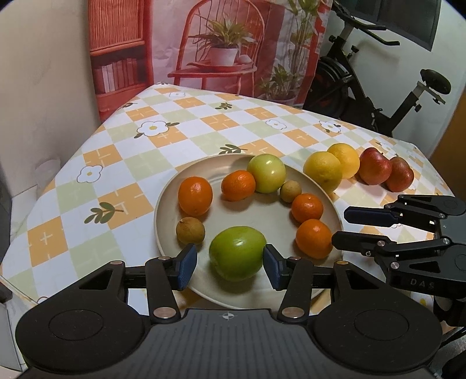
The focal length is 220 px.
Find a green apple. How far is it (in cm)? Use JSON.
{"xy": [235, 250], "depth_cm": 14.1}
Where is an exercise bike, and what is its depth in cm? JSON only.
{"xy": [327, 98], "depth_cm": 123.2}
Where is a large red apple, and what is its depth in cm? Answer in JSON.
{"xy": [374, 171], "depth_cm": 28.4}
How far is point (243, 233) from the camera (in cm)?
14.7
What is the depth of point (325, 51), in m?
1.097
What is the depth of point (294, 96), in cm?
119.9
